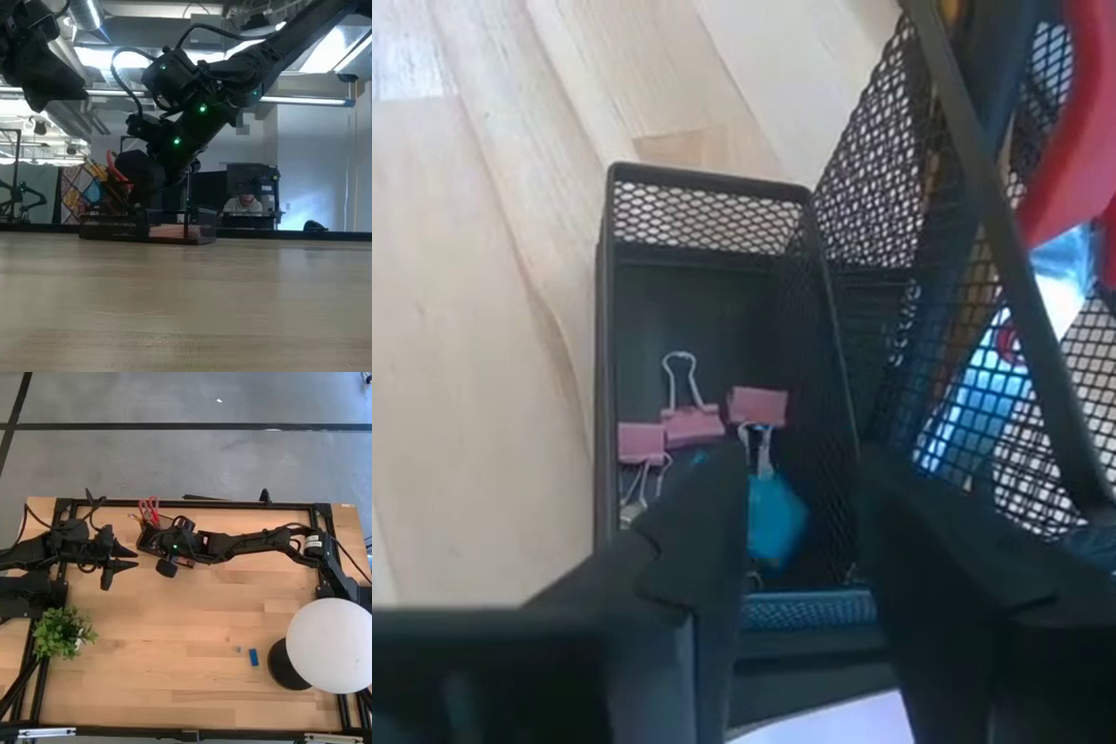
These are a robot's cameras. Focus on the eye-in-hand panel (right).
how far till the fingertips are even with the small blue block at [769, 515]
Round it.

Still 0.05 meters.

